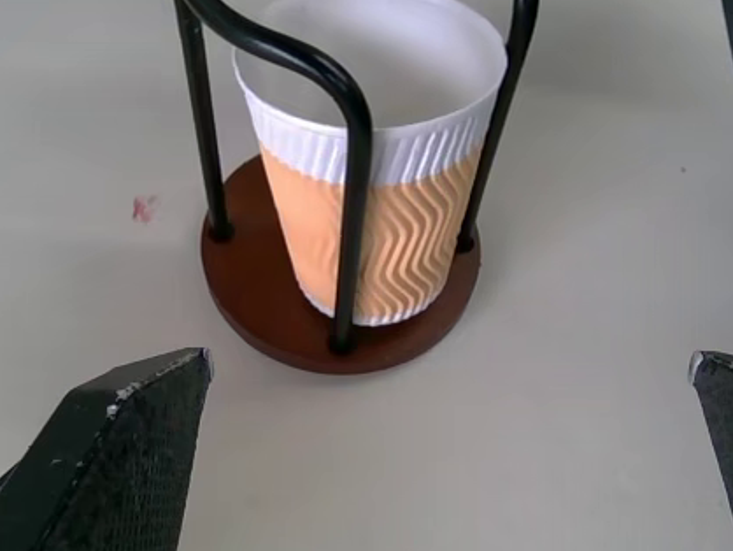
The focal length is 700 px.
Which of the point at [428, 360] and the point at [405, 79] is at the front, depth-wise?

point at [405, 79]

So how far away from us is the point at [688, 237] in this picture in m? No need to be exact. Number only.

0.28

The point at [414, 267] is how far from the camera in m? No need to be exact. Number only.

0.21

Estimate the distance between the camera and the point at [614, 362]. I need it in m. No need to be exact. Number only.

0.24

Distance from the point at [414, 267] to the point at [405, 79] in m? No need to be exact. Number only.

0.05

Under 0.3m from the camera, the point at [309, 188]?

Yep

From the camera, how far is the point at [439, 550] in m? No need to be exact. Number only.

0.20

